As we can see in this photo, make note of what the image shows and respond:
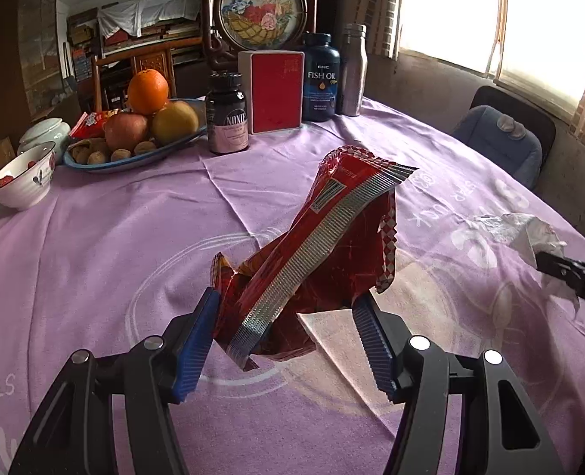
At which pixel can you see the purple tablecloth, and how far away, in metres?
(114, 249), 0.214 metres

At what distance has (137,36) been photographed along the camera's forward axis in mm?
2991

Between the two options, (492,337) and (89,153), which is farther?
(89,153)

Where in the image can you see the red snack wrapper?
(321,258)

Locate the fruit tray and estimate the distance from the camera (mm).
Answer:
(128, 162), 312 mm

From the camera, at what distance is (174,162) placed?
33.0 cm

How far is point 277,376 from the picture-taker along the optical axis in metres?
0.150

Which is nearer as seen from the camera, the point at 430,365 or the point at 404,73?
the point at 430,365

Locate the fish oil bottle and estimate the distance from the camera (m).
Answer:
[321,77], 0.421 m

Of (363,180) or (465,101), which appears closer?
(363,180)

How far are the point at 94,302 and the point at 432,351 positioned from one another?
9.14 inches

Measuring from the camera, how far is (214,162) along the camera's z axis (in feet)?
1.086

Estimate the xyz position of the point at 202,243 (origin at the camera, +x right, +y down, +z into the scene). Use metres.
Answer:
(-0.081, 0.006, 0.230)

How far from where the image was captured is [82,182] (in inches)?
11.94

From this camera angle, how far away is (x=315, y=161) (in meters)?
0.358

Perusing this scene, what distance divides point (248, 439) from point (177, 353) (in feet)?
0.308

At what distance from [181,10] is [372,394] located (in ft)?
17.825

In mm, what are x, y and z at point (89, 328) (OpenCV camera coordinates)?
(-156, 74, 152)

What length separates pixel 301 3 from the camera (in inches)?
16.24

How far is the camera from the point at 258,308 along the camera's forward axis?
8.9 centimetres

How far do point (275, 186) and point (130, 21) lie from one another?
512.1 centimetres
